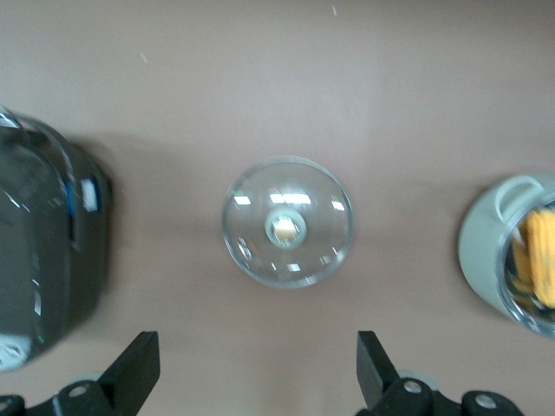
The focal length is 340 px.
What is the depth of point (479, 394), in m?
0.10
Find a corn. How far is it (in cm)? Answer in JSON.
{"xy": [540, 221], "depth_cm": 49.0}
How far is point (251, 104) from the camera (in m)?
0.59
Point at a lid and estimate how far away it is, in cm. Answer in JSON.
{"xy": [288, 214], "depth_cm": 58.3}
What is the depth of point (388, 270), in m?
0.62
